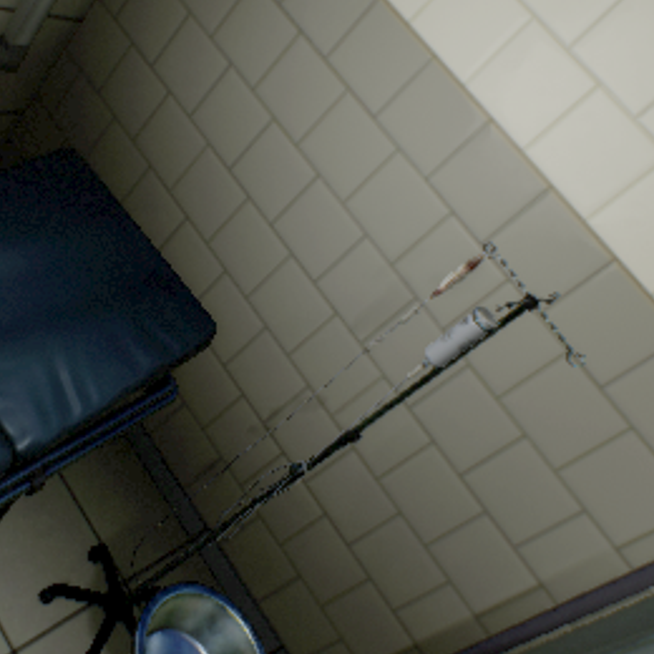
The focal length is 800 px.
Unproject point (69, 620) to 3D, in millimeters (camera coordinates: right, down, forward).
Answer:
(-851, 956, 2554)

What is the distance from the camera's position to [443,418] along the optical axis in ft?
8.38

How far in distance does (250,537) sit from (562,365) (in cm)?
131

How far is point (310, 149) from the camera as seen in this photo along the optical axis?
2593mm

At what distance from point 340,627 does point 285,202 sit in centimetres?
149

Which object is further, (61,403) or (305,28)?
(305,28)

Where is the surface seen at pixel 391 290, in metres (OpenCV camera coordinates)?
(0.18, -0.12, 2.56)

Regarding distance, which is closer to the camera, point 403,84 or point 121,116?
point 403,84

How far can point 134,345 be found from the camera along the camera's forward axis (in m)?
2.13

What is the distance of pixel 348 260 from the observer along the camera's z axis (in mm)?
2604

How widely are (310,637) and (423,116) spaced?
1.84 m

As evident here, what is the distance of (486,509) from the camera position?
8.35 ft

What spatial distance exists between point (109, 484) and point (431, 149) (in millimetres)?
1692

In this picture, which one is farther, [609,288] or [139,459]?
[139,459]

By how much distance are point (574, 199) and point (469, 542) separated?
1.07 m

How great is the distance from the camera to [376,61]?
2440mm

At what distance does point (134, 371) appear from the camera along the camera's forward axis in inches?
82.2

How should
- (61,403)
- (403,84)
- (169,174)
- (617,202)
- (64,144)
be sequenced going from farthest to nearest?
(64,144) → (169,174) → (403,84) → (617,202) → (61,403)

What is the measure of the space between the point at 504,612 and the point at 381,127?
151 centimetres

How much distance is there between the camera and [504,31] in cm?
226

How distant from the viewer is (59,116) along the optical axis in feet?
10.1

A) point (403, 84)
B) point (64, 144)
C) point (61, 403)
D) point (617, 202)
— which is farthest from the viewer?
point (64, 144)

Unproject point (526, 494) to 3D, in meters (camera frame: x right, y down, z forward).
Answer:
(0.56, 0.48, 2.48)
